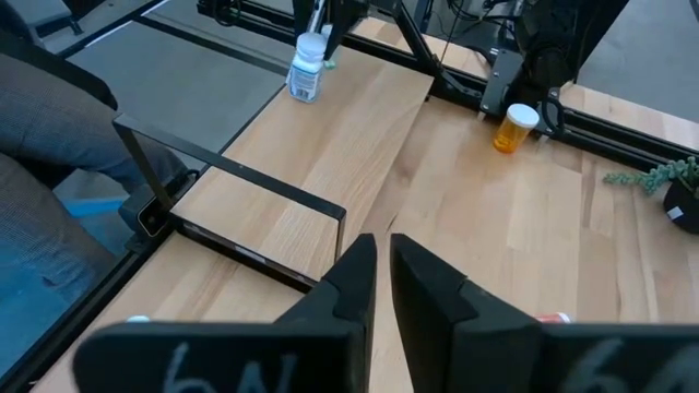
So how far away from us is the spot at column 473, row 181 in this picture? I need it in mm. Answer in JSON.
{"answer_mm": 518}
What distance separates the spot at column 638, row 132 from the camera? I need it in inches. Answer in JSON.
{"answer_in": 23.5}
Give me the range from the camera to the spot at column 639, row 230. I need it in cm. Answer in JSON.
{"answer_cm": 49.4}
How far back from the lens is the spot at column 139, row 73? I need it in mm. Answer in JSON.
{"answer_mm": 1933}
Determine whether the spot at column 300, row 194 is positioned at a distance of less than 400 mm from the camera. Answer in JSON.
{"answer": true}
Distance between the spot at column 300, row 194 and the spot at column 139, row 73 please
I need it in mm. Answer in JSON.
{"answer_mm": 2131}
